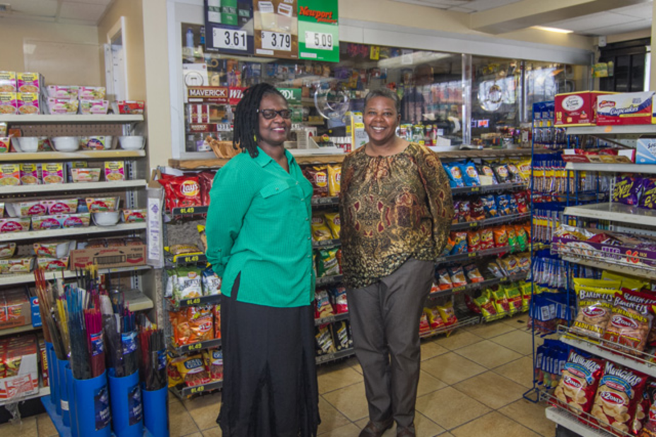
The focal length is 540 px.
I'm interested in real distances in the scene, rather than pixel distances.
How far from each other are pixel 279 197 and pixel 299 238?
0.21 m

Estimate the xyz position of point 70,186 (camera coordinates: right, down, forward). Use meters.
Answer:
(-1.79, -0.22, 3.73)

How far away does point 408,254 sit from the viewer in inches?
116

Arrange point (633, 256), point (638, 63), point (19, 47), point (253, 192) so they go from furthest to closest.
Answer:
point (638, 63), point (19, 47), point (633, 256), point (253, 192)

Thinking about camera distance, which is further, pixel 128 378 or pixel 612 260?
pixel 612 260

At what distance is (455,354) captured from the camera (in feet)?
15.0

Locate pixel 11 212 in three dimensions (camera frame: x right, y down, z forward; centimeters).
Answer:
(-220, -4, 374)

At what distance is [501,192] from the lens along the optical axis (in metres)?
5.66

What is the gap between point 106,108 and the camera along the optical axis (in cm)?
400

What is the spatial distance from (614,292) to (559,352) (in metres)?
0.67

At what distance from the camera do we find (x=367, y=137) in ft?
15.7

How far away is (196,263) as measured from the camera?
4.05m

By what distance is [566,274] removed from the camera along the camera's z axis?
3.41 metres

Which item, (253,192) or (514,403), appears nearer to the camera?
(253,192)

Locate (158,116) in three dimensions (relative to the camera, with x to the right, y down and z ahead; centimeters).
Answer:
(-122, -73, 385)

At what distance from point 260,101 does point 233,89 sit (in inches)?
70.2

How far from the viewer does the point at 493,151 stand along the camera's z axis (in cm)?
539

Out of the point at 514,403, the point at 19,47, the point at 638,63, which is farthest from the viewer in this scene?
the point at 638,63

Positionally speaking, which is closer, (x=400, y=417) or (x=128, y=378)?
(x=128, y=378)

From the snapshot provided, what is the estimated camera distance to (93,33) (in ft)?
17.3

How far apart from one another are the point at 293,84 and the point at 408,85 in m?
1.39

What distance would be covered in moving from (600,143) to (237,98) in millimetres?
2592

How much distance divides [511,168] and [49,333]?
4.39 meters
